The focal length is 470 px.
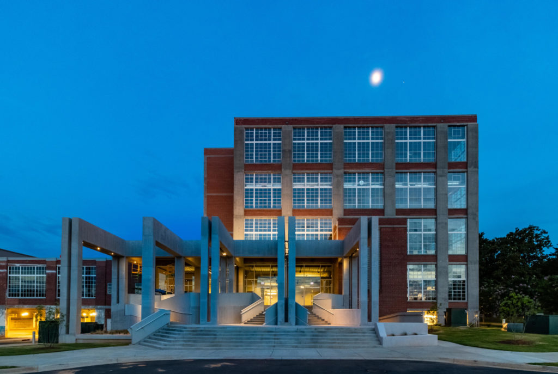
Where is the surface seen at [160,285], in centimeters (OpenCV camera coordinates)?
(-1464, 1219, 5838)

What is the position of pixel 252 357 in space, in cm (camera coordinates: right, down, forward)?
(-117, 754, 2089)

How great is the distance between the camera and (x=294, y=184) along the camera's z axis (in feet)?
179

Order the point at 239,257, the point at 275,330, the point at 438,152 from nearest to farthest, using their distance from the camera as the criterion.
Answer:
the point at 275,330
the point at 239,257
the point at 438,152

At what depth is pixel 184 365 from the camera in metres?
18.7

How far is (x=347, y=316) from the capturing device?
3105 cm

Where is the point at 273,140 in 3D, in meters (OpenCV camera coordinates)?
(-0.60, -5.41, 55.19)

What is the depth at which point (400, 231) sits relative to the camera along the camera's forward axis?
45312 mm

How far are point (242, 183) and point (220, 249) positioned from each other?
15856 mm

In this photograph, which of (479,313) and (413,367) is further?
(479,313)

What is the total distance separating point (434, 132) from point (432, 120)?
1386 mm

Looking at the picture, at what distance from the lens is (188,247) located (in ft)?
137

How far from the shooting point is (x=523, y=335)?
2928 cm

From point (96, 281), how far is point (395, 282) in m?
30.9

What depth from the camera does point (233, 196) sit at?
57.6 metres

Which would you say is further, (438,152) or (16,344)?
(438,152)

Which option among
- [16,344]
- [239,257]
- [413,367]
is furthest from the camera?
[239,257]

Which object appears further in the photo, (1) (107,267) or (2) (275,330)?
(1) (107,267)

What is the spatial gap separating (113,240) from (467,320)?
35.6 meters

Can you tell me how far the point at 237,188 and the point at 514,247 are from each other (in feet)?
118

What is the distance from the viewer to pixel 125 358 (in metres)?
20.3

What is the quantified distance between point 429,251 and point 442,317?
23.3 ft

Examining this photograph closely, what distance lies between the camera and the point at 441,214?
5269 centimetres
